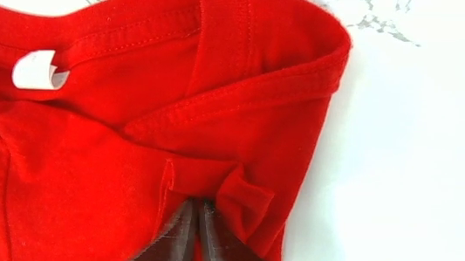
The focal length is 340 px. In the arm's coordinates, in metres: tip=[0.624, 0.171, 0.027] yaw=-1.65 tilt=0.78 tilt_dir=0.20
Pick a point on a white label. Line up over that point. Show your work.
White label: at (34, 69)
Spot straight below the gripper: (199, 207)
Offset right in the picture: about -0.072 m
Offset up in the picture: about 0.060 m
Picture right, in the arm's axes = (cos(yaw), sin(yaw)) = (cos(-1.65), sin(-1.65)) = (-0.079, -0.997)
Picture up, in the arm's axes = (-sin(yaw), cos(yaw)) = (0.997, -0.079)
Move = offset right * picture right + offset up * picture up = -0.072 * (-0.079, -0.997) + 0.060 * (0.997, -0.079) = (0.066, 0.067) m
New position = tip + move = (0.624, 0.171) + (0.066, 0.067) = (0.690, 0.238) m
Length of the move = sqrt(0.066^2 + 0.067^2) = 0.094 m
Lined up before moving (within 0.02 m)? 0.094 >= 0.02, so no
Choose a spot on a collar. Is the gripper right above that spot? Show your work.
Collar: at (144, 25)
Spot straight below the gripper: (199, 207)
Offset right in the picture: about -0.022 m
Offset up in the picture: about 0.077 m
Picture right, in the arm's axes = (cos(yaw), sin(yaw)) = (cos(-1.65), sin(-1.65)) = (-0.079, -0.997)
Picture up, in the arm's axes = (-sin(yaw), cos(yaw)) = (0.997, -0.079)
Move = offset right * picture right + offset up * picture up = -0.022 * (-0.079, -0.997) + 0.077 * (0.997, -0.079) = (0.079, 0.016) m
New position = tip + move = (0.624, 0.171) + (0.079, 0.016) = (0.703, 0.187) m
Length of the move = sqrt(0.079^2 + 0.016^2) = 0.081 m
Lined up (within 0.02 m)? 0.081 >= 0.02, so no
